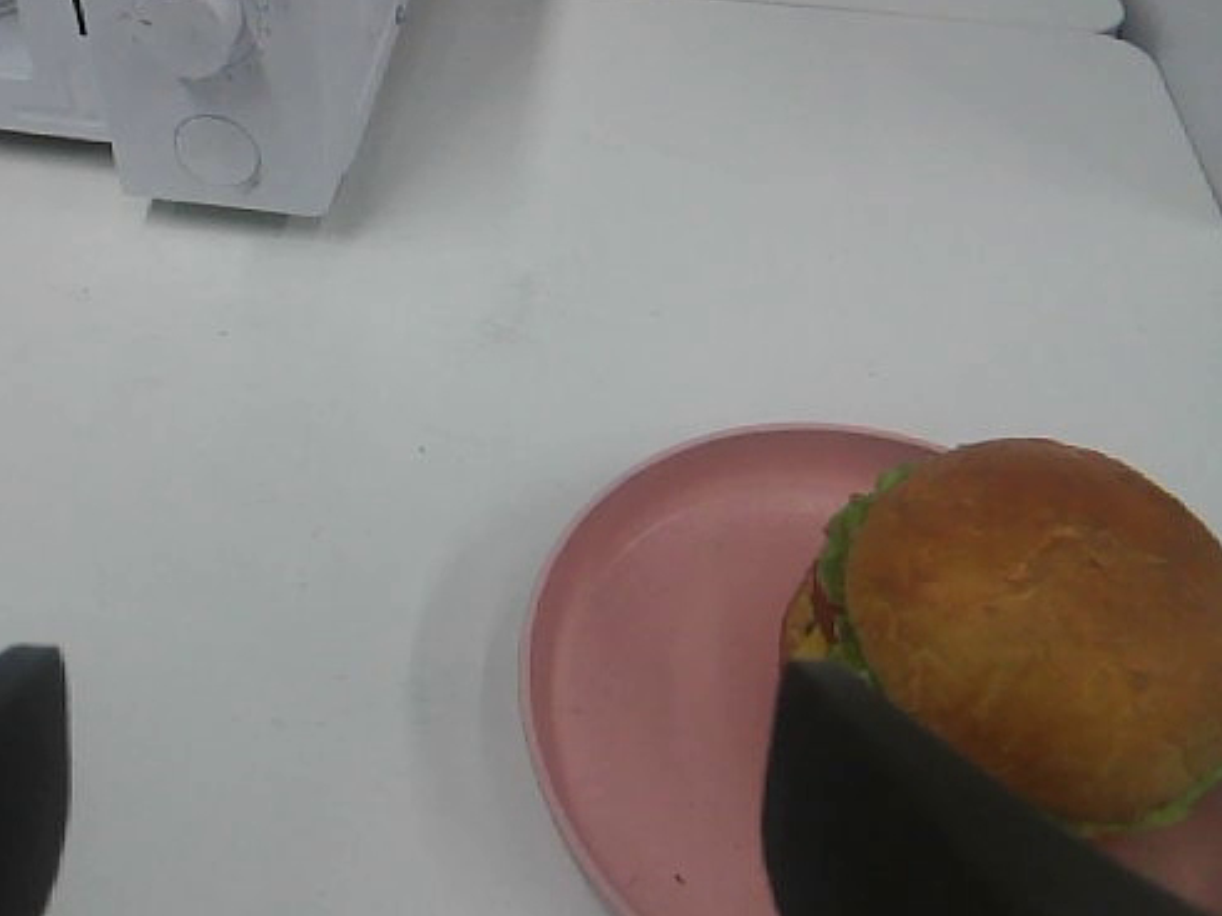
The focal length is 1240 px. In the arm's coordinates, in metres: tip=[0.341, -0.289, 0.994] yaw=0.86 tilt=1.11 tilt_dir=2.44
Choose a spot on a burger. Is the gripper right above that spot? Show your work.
Burger: at (1029, 626)
Spot straight below the gripper: below the image
Gap right in the image ≈ 0.149 m
Gap up in the image ≈ 0.114 m
Image right, in the arm's axes = (cos(yaw), sin(yaw)) = (cos(0.86), sin(0.86)) = (0.652, 0.758)
Image up, in the arm's axes = (-sin(yaw), cos(yaw)) = (-0.758, 0.652)
Move = gap right · image right + gap up · image up = 0.149 · (0.652, 0.758) + 0.114 · (-0.758, 0.652) = (0.011, 0.187) m
Goal = tip + move = (0.341, -0.289) + (0.011, 0.187) = (0.352, -0.102) m
Distance to move = √(0.011² + 0.187²) = 0.187 m
Lined up (within 0.02 m)? 0.187 ≥ 0.02, so no
